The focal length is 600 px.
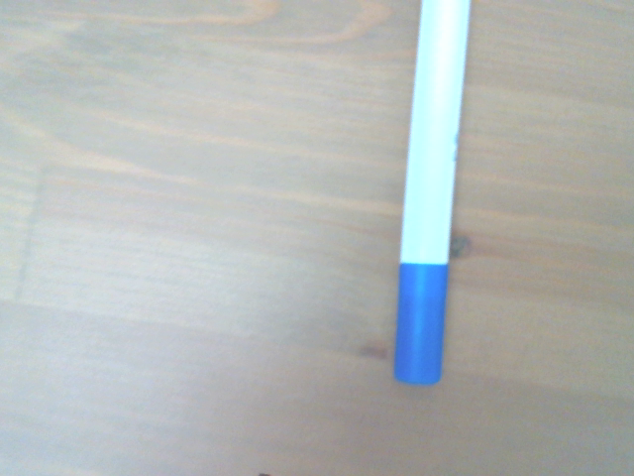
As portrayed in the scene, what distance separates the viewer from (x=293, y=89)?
198mm

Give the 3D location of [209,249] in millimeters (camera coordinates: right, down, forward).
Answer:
(-36, 6, 196)

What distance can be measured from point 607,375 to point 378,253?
0.084 metres

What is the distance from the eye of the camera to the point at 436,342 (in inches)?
7.32

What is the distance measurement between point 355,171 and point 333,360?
0.062 meters

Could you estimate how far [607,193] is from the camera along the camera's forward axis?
7.81 inches

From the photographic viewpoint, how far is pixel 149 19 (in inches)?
7.84

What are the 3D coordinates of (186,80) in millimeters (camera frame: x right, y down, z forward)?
(-43, -50, 197)

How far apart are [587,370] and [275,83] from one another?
0.453ft

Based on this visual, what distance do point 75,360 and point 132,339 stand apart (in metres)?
0.019

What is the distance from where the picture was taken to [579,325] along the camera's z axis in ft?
0.649

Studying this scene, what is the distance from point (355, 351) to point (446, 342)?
30mm

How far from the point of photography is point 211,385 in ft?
0.638

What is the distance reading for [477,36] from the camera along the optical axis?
0.199m

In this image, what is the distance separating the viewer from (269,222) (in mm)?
196

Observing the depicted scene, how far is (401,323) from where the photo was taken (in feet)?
0.618

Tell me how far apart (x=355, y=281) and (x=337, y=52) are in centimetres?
7.6

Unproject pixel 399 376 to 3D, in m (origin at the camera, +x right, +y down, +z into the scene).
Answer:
(0.025, 0.045, 0.186)
